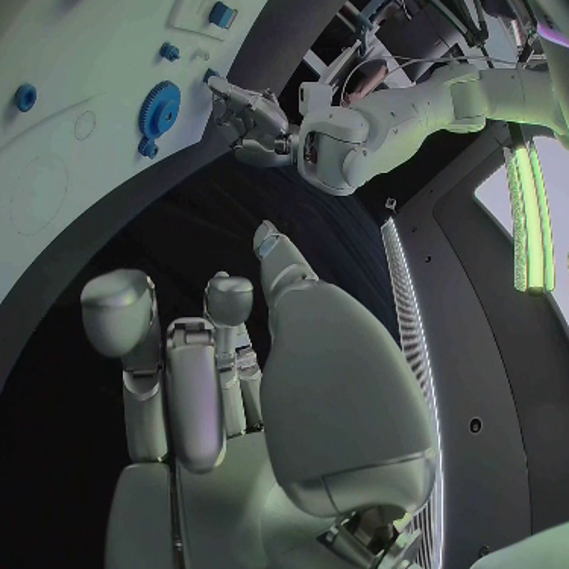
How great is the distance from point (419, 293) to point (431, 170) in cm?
176.8

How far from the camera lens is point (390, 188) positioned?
2.79m

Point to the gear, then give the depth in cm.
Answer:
[157,103], 17.4 cm

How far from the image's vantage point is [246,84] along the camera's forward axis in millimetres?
359

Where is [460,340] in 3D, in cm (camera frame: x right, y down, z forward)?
(137.7, 31.1, 123.0)

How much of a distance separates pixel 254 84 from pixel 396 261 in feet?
8.26

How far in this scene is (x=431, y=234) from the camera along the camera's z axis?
2071mm

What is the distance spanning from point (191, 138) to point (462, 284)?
2.07m

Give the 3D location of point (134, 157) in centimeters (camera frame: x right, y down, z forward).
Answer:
(-19.1, -13.7, 20.6)

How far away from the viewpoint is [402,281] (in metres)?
2.16

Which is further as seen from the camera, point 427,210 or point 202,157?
point 427,210

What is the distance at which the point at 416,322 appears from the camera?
67.58 inches

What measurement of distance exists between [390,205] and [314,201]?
173.9 cm

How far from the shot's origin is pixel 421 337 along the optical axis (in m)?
1.58

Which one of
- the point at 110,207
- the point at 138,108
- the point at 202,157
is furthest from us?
the point at 202,157

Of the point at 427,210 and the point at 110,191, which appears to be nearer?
the point at 110,191

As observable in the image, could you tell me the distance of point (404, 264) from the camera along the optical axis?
226.2cm

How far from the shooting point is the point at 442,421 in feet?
3.45
